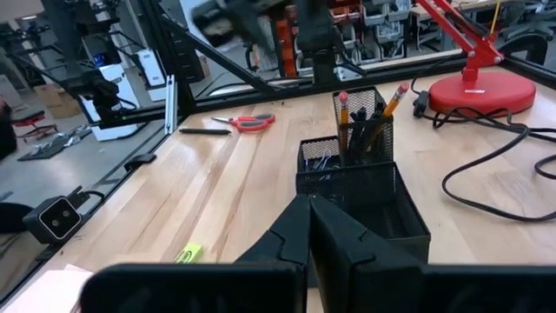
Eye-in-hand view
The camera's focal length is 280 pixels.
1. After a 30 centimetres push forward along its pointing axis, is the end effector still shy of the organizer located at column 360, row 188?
No.
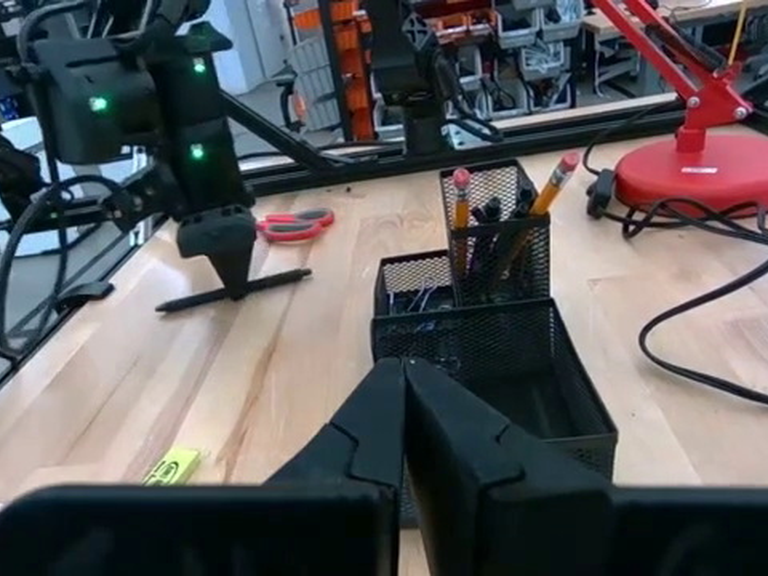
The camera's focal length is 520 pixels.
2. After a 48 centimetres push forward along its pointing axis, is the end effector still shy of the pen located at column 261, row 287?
No.
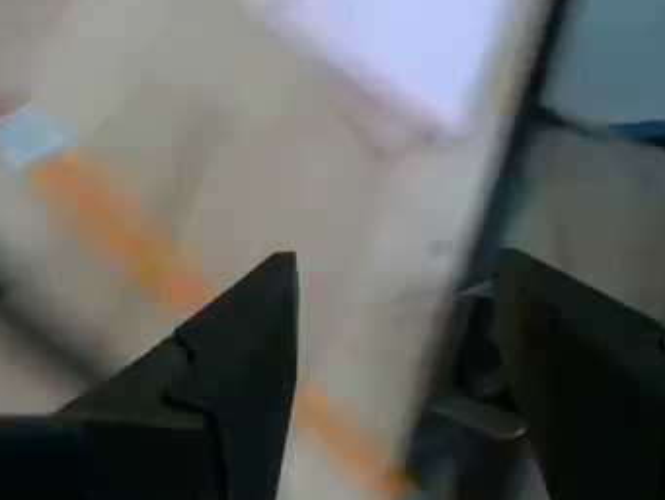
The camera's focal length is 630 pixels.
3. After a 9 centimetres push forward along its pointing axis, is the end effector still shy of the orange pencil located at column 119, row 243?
No.
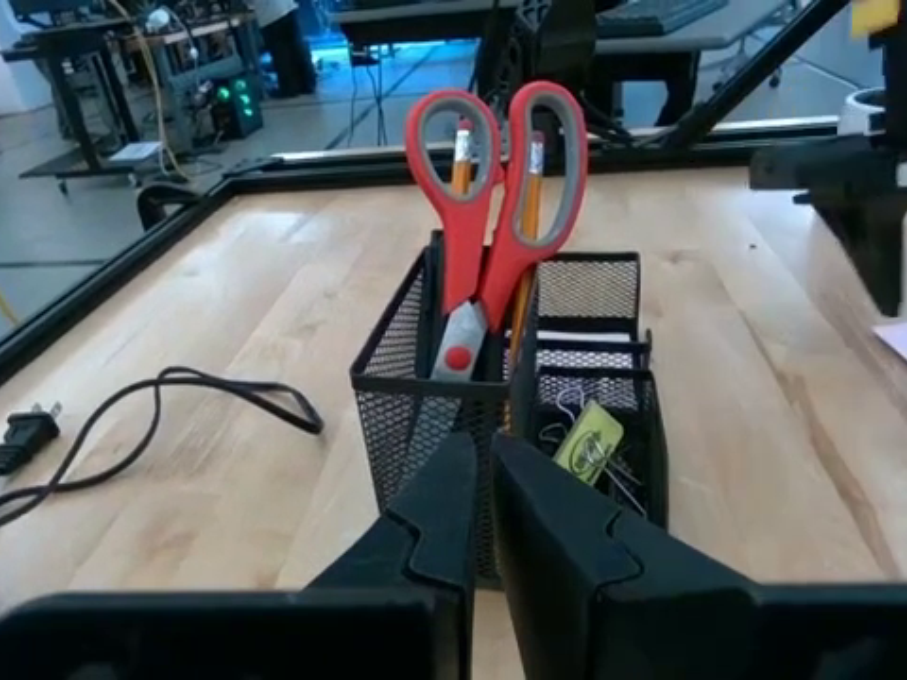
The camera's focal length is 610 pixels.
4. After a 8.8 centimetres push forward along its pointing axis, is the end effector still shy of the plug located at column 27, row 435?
Yes.
